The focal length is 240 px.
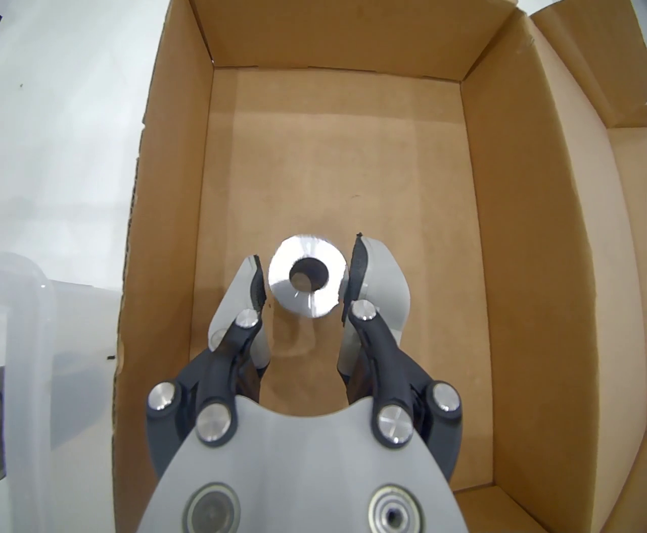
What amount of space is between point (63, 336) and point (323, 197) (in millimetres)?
195

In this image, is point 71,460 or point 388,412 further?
point 71,460

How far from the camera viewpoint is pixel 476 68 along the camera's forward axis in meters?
0.171

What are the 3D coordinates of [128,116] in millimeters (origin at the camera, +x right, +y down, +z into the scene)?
(-144, -108, 172)

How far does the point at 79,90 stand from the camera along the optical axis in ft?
0.567

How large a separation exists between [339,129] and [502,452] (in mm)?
246

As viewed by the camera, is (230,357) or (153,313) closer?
(230,357)

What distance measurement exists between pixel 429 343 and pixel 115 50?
336 millimetres

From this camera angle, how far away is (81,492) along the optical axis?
133 millimetres

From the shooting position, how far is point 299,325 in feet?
0.508

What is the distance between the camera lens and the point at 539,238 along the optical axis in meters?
0.130

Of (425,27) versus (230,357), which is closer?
(230,357)

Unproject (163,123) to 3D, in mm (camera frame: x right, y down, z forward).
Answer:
(-78, -68, 117)

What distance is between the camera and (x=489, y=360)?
159 millimetres

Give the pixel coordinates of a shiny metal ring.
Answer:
(303, 304)

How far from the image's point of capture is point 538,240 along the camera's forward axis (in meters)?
0.130

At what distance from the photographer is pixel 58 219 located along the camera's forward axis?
0.516 ft

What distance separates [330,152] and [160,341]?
0.513 ft
